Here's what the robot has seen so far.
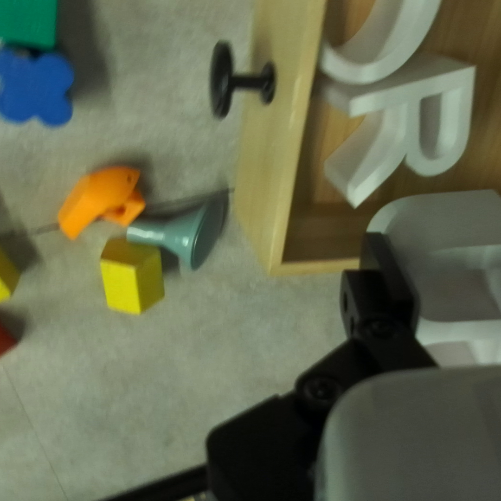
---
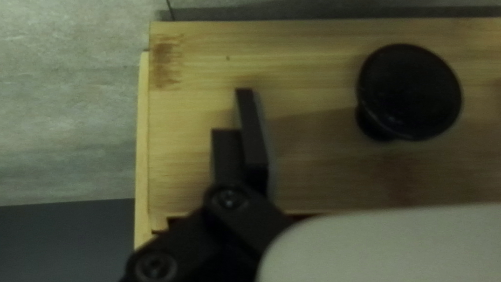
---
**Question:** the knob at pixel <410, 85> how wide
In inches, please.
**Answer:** about 1.3 in

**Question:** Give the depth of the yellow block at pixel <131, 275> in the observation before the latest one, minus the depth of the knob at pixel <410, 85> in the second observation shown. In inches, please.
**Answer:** 6.7 in

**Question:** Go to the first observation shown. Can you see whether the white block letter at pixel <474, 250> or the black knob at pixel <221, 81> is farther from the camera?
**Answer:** the black knob

